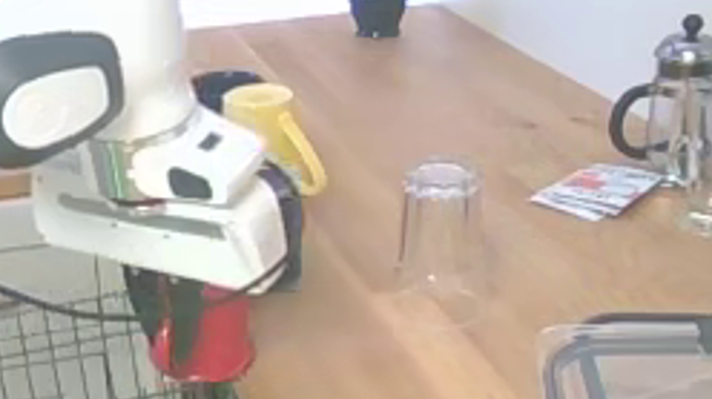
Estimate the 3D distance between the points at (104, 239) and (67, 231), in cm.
3.4
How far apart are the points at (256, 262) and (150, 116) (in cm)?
12.4
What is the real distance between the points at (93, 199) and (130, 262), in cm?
5.8
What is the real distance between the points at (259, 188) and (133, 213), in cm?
9.7
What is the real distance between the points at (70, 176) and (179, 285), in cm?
11.4
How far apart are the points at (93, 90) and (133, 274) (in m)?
0.204
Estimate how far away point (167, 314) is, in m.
0.849
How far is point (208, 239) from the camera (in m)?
0.778
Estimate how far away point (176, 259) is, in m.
0.803
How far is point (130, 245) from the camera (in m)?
0.818
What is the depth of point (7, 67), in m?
0.651
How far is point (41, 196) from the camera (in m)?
0.838
